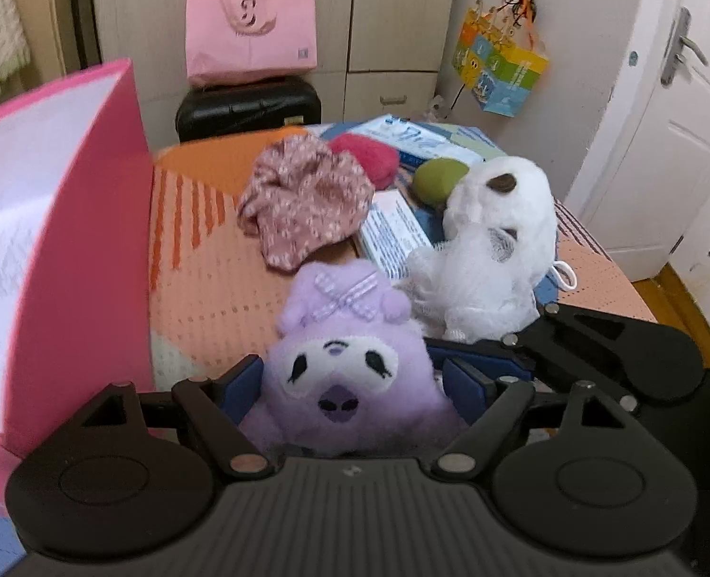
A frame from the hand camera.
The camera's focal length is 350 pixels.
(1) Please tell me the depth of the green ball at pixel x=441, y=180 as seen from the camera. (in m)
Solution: 0.238 metres
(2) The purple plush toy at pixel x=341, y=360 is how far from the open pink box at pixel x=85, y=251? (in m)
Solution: 0.106 metres
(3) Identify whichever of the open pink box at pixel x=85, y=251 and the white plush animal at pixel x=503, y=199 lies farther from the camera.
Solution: the white plush animal
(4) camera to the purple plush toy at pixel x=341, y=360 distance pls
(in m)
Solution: 0.132 metres
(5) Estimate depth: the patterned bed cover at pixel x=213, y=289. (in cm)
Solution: 19.8 centimetres
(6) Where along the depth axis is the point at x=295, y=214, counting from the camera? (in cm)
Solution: 18.7 centimetres
